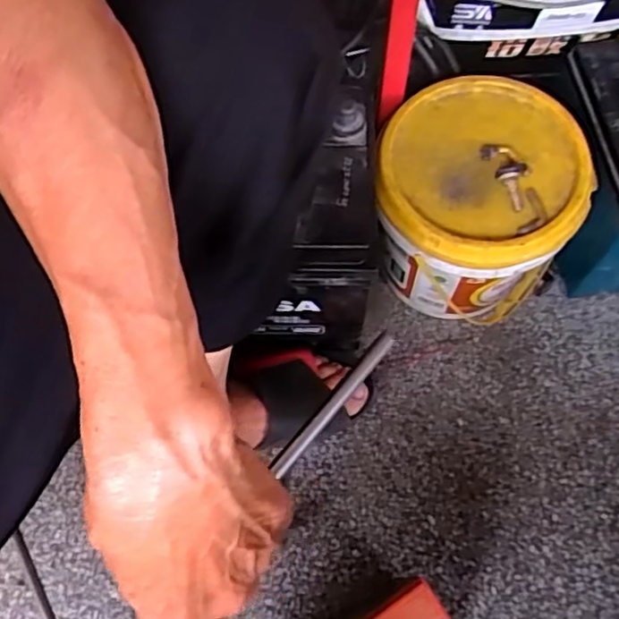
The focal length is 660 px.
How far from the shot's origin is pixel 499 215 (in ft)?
1.72

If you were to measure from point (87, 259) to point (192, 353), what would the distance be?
0.157ft

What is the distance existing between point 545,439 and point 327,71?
1.527 feet

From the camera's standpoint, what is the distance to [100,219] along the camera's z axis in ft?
0.72

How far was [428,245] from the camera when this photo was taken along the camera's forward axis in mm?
520

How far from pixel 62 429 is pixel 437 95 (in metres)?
0.41

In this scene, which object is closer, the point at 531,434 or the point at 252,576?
the point at 252,576

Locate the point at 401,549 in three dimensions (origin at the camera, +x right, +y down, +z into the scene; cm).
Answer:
(8.2, 21.5, 58.6)

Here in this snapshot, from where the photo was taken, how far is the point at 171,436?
0.716ft

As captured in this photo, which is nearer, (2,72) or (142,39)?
(2,72)

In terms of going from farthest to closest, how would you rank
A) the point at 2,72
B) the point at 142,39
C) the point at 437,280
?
the point at 437,280 → the point at 142,39 → the point at 2,72

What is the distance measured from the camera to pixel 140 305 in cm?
22.4

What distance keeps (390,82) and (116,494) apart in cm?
45.0

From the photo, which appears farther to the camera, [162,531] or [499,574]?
[499,574]

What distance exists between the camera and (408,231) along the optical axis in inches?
20.56

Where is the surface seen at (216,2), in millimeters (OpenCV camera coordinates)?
(-37, -121, 259)

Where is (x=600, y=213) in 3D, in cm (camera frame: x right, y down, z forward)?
(26.0, -8.6, 58.6)

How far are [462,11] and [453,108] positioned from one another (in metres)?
0.08

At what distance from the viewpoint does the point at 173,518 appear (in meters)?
0.23

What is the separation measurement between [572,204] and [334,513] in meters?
0.34

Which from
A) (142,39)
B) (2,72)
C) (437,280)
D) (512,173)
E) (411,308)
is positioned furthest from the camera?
(411,308)

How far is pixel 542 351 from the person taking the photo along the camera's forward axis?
656 millimetres

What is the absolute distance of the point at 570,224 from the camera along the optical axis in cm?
51.4
